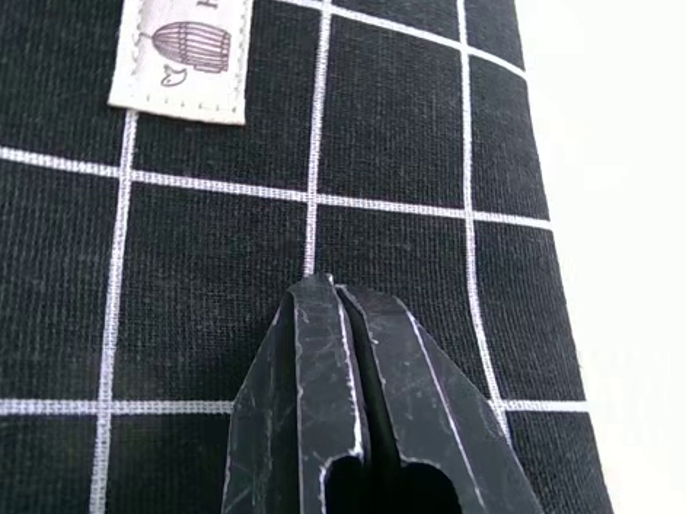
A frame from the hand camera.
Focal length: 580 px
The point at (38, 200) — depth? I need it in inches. Depth: 3.3 in.
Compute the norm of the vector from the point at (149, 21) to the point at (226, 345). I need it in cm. Roughly 5.7 cm in a straight line.
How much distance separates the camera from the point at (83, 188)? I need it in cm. About 8.8 cm from the camera.
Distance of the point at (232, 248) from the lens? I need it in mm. Roughly 98 mm from the viewpoint.
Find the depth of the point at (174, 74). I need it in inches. It's 3.8 in away.
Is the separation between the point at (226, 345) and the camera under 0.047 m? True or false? False.
